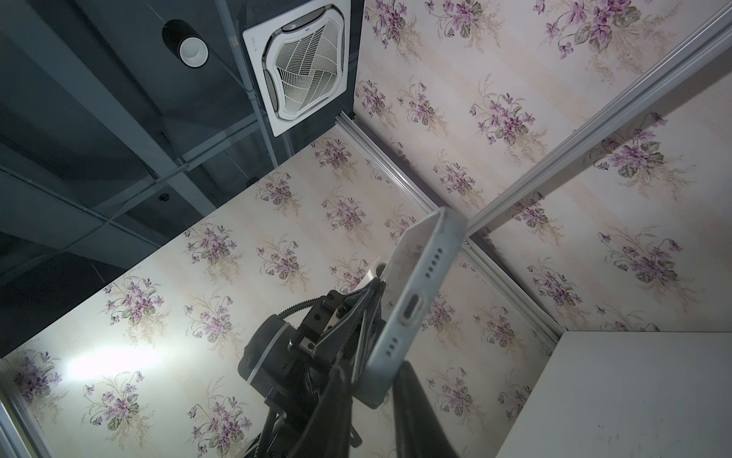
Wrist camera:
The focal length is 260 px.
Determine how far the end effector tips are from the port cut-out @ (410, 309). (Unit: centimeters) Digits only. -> 2.9
